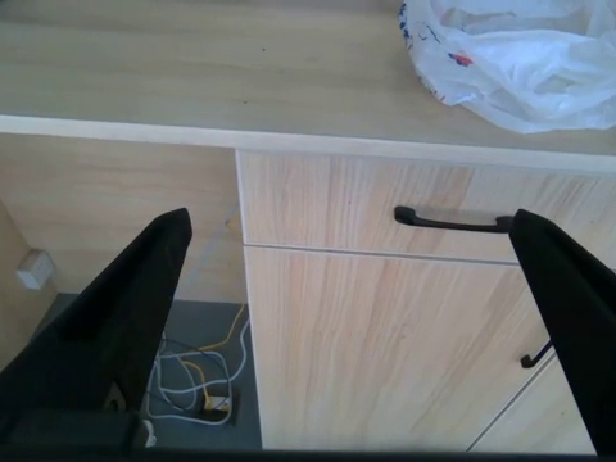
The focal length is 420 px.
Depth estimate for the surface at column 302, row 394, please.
71.8 centimetres.

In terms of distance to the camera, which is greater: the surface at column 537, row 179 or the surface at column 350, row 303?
The surface at column 350, row 303.

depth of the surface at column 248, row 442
106.9 centimetres.

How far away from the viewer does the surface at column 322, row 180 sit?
40.2 centimetres.

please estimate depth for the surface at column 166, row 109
39.4 centimetres.

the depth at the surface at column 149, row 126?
37.3 centimetres.

